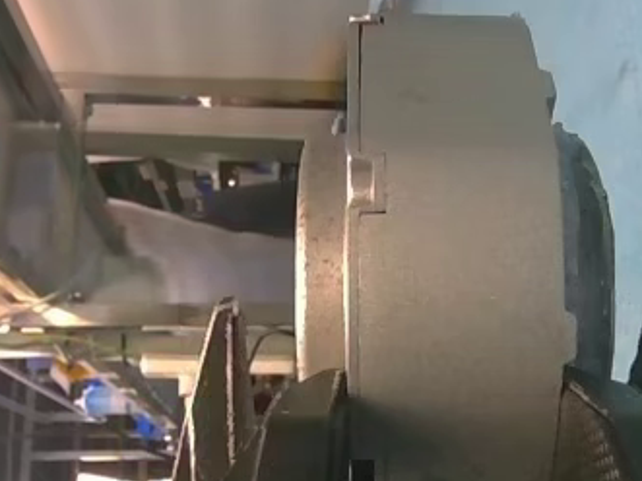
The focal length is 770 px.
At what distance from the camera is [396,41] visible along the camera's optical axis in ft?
0.36

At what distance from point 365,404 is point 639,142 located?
0.698ft

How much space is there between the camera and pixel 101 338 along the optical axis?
2.992 feet

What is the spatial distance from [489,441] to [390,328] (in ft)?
0.06

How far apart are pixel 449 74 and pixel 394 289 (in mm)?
33

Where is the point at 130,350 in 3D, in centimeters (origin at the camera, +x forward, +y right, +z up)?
(92.7, -22.7, -13.3)

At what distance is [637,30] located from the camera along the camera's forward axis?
0.889 feet

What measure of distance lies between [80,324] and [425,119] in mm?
859

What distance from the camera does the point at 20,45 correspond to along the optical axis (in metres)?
0.87

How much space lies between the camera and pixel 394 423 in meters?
0.09

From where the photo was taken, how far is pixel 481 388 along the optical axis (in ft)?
0.29

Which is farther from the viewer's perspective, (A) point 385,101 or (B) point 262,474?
(A) point 385,101

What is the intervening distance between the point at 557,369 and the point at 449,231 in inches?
0.81

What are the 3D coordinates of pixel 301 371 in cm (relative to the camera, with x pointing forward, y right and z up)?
(9.9, -0.2, -1.7)

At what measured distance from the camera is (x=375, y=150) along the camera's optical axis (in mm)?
95

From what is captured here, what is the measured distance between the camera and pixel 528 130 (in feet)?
0.32

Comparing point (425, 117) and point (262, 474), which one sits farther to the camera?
point (425, 117)

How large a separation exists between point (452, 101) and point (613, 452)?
0.05 m

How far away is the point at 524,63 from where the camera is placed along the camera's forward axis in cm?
10.6

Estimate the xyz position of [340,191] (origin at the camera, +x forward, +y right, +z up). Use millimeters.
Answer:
(103, 3, 6)
